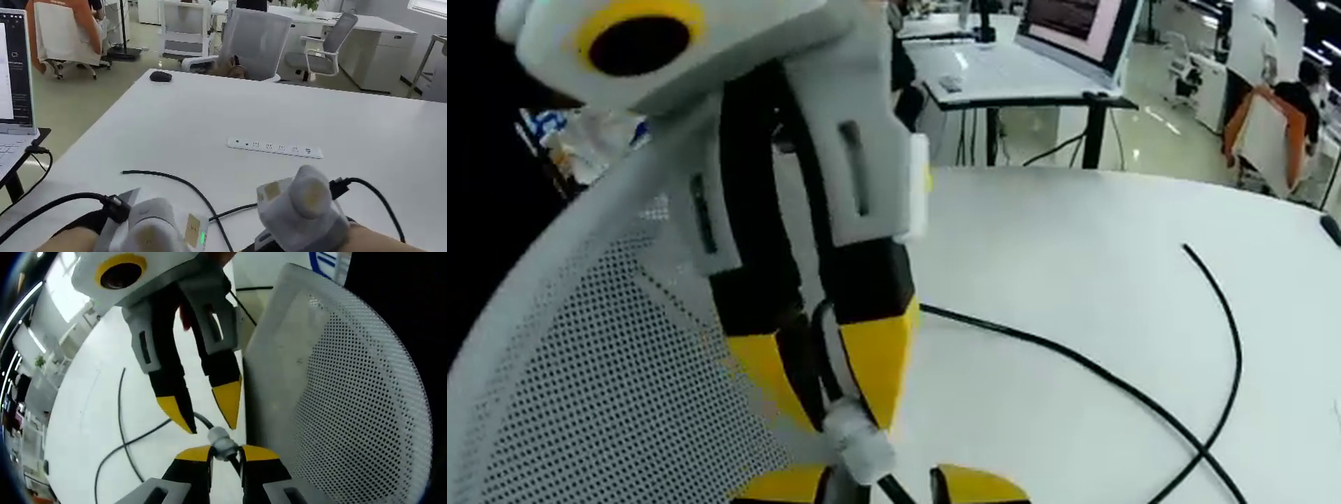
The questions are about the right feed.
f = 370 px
wondering how long the gland at pixel (857, 446) is
A: 3.1 cm B: 1.5 cm
A

